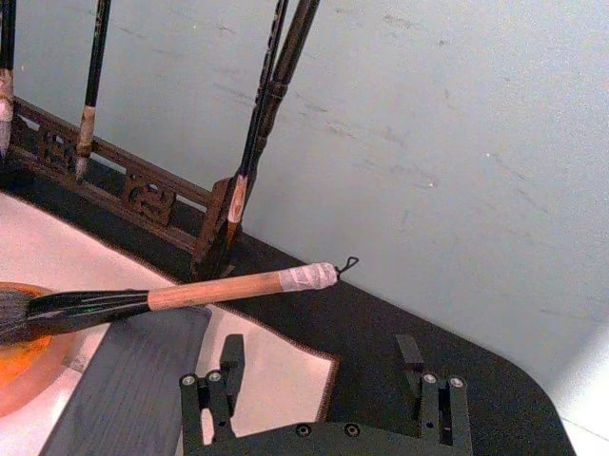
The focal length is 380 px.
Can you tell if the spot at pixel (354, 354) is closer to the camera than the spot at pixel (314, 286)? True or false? False.
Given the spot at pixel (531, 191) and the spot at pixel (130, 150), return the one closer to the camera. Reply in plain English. The nearer one is the spot at pixel (531, 191).
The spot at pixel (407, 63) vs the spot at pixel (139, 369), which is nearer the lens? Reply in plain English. The spot at pixel (139, 369) is nearer the lens.
